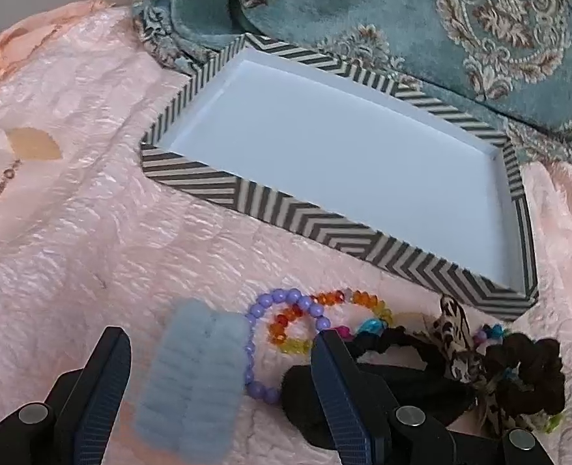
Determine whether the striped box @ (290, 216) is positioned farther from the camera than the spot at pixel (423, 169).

no

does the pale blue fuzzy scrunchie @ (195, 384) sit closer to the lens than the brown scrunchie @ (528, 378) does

yes

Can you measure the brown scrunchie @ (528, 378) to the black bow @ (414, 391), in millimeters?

About 90 mm.

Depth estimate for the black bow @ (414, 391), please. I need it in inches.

7.6 in from the camera.

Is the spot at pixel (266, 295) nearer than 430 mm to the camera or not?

yes

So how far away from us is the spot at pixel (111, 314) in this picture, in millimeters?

The camera is 217 mm from the spot at pixel (111, 314).

